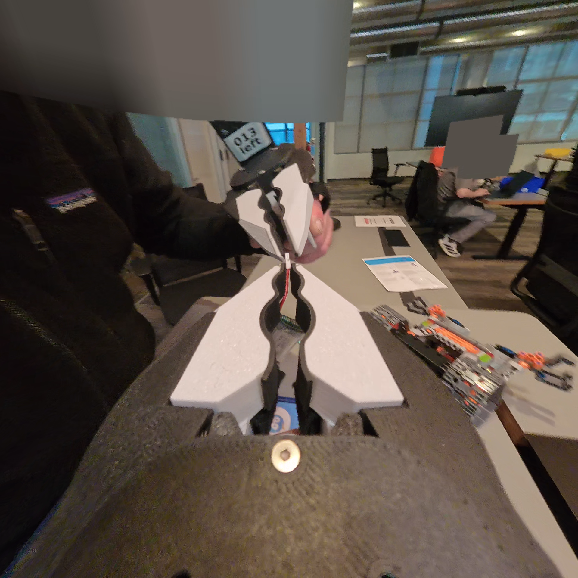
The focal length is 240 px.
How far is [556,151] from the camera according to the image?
4.74m

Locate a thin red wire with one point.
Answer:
(286, 287)

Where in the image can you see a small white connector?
(287, 259)

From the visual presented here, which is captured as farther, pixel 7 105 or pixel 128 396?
pixel 7 105

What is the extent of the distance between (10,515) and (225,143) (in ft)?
1.27

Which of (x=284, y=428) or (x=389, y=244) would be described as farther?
(x=389, y=244)

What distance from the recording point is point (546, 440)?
12.11 inches

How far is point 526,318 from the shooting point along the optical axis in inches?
19.67

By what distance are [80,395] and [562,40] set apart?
876.5 centimetres

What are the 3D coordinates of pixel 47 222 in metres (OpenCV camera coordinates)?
(-0.212, -0.058, 0.213)

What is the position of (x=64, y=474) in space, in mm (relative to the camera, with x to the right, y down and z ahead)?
(-226, 187, 244)

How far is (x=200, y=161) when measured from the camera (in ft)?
10.92

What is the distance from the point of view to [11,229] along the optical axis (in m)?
0.19

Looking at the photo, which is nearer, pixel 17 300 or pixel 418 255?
pixel 17 300

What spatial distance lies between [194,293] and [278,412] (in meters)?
1.27

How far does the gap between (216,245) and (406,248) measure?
1019mm

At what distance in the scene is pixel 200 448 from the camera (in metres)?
0.05

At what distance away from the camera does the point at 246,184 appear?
233 millimetres

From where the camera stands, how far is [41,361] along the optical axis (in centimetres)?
20.5

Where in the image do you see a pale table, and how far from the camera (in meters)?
[344, 250], 1.177 meters
